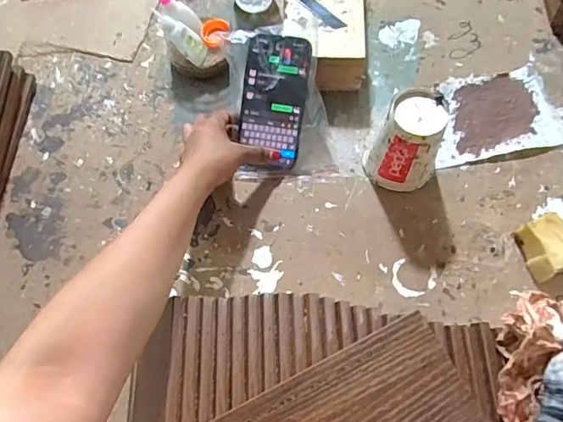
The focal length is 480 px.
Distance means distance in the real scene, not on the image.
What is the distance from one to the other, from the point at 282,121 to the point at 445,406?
38.5 cm

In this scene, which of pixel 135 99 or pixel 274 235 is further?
pixel 135 99

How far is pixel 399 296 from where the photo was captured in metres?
0.57

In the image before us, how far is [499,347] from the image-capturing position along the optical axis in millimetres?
439

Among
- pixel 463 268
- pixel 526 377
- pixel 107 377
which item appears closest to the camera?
pixel 107 377

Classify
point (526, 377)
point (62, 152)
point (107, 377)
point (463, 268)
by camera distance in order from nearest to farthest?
1. point (107, 377)
2. point (526, 377)
3. point (463, 268)
4. point (62, 152)

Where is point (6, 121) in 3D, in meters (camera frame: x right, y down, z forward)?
(-0.356, -0.116, 0.617)

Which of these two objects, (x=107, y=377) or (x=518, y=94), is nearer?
(x=107, y=377)

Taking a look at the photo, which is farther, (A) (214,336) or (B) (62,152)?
(B) (62,152)

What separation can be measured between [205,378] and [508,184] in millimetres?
452

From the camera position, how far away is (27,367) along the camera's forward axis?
0.998 feet

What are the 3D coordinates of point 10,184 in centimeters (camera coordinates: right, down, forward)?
(-34.8, -3.4, 61.4)

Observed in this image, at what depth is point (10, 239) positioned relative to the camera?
1.935 feet

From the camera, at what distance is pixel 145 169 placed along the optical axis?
632 millimetres

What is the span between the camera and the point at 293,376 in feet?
1.38

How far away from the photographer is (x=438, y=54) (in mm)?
709

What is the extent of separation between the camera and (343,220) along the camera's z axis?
60.4 cm

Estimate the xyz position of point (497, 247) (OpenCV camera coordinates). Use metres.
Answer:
(0.266, 0.045, 0.589)

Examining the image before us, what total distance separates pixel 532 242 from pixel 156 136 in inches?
19.52

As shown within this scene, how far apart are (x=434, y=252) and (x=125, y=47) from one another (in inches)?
20.72

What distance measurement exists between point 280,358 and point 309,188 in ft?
0.82

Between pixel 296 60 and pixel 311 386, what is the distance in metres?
0.39

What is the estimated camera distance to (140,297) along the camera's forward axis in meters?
0.38
